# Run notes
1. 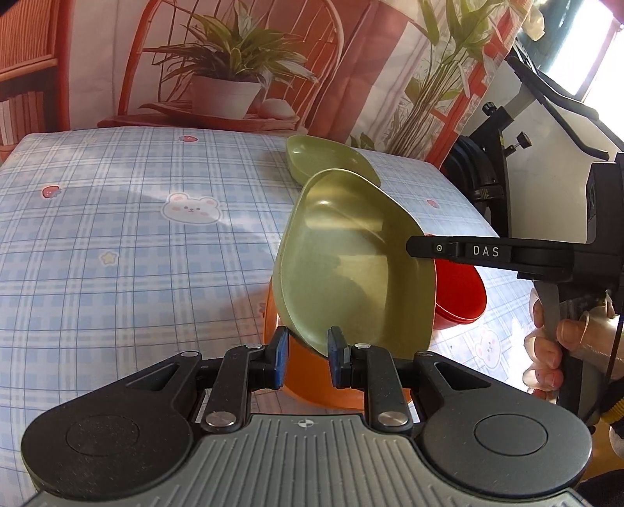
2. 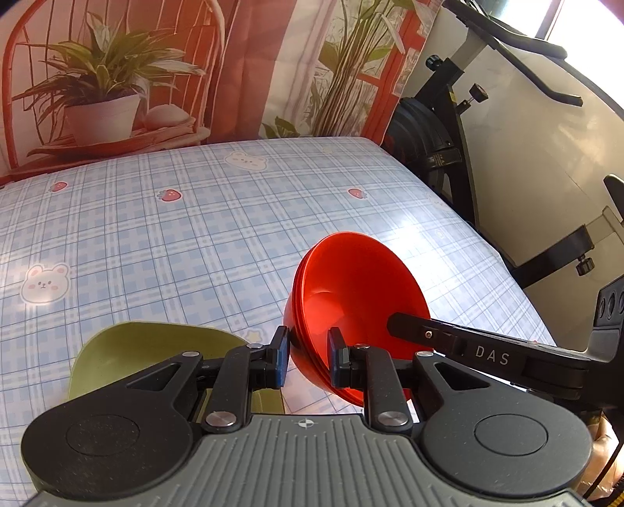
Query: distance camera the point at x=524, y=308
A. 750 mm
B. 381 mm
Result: B.
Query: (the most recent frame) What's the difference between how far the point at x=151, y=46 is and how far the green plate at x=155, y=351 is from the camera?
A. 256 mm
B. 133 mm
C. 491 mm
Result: B.
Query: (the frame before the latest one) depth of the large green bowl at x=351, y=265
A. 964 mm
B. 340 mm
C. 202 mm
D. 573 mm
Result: C.
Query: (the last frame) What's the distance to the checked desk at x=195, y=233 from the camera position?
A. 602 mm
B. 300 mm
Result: B.
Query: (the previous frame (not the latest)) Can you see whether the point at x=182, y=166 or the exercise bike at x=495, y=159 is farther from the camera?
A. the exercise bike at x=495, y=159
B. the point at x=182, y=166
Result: A.
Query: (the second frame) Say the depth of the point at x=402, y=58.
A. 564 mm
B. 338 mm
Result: A.
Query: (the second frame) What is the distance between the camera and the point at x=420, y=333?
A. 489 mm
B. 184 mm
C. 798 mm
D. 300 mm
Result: B.
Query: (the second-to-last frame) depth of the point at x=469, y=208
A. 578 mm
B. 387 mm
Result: A.
